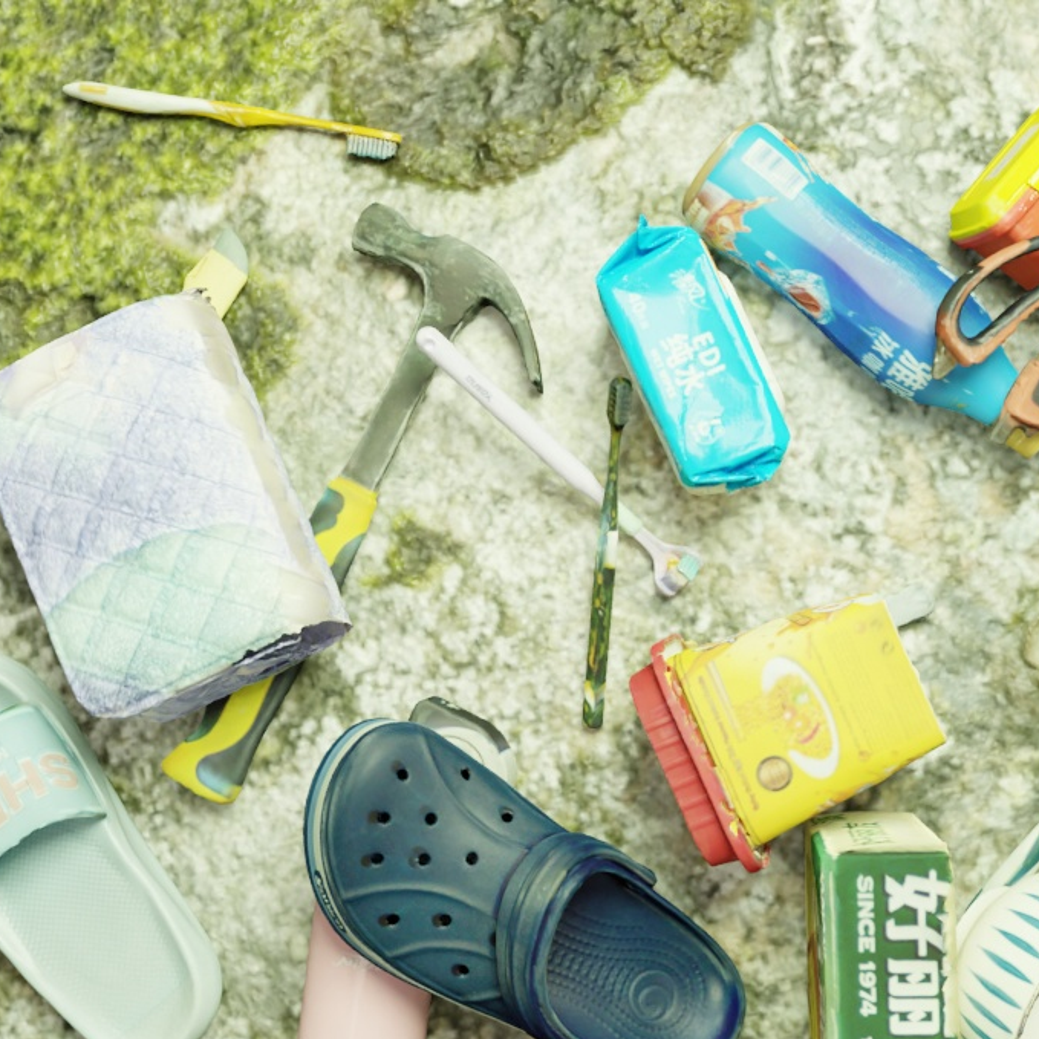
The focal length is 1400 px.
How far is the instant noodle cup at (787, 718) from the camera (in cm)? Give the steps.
Endpoints: (660, 764), (933, 708)
Actual size ~ 13.4 cm
Size in the image = sqrt((933 - 660)**2 + (764 - 708)**2) = 279 px
Distance = focal length * actual size / size in the image = 1400 * 13.4 / 279 = 67.2 cm
